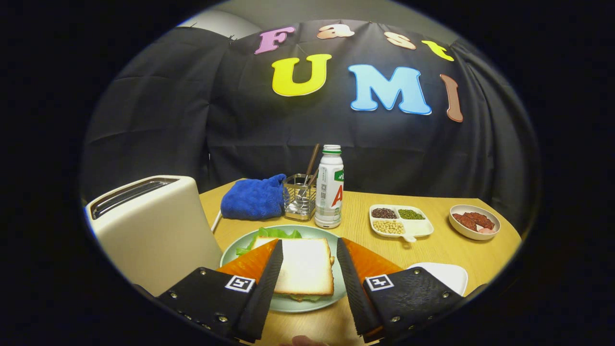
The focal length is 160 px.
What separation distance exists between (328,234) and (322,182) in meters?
0.113

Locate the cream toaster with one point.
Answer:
(153, 226)

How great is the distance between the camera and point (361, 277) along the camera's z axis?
74mm

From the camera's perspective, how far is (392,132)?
1.678ft

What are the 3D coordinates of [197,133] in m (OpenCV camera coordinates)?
(-0.659, -0.301, 0.689)

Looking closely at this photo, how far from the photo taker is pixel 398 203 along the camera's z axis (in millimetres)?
420

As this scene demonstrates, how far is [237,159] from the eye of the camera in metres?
0.714

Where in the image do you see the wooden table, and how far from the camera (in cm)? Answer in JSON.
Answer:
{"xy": [433, 250], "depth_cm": 20.0}

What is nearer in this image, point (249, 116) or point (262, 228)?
point (262, 228)

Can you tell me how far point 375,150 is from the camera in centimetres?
54.4

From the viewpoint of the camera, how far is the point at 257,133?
0.658 m

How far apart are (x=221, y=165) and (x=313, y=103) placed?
59.8cm

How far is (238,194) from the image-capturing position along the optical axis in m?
0.360

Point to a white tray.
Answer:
[444, 274]

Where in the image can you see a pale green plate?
[317, 303]

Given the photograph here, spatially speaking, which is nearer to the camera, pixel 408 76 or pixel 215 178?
pixel 408 76

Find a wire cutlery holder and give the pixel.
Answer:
[299, 198]

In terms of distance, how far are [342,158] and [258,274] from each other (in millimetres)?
548

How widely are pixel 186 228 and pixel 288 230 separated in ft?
0.599

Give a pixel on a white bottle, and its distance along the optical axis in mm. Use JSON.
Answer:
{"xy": [329, 190], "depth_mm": 299}

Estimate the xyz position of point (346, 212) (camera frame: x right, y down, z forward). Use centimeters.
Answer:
(8.9, 9.8, 39.2)

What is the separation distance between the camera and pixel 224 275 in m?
0.064

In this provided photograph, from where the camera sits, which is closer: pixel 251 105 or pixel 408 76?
pixel 408 76
